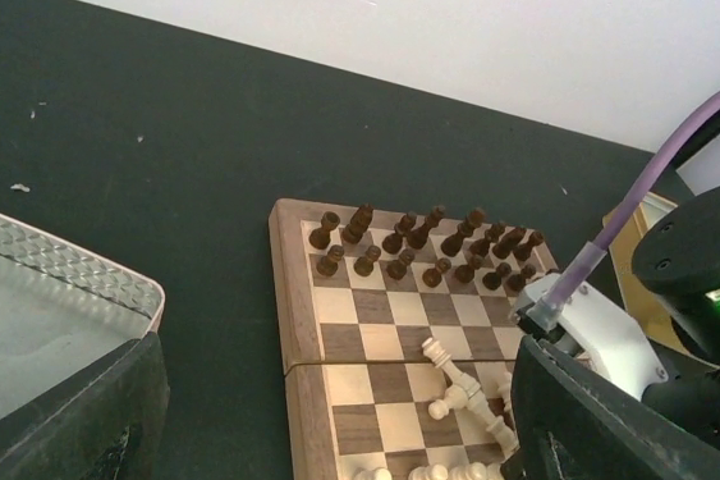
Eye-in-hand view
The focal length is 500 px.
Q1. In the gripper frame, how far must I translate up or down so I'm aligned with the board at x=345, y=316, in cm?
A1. You'd move 16.7cm down.

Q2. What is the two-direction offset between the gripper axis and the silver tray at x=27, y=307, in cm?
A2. It's 19.8cm left and 12.6cm down.

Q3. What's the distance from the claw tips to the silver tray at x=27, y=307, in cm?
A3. That's about 29.2cm.

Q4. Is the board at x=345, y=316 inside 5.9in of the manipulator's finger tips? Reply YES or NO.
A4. NO

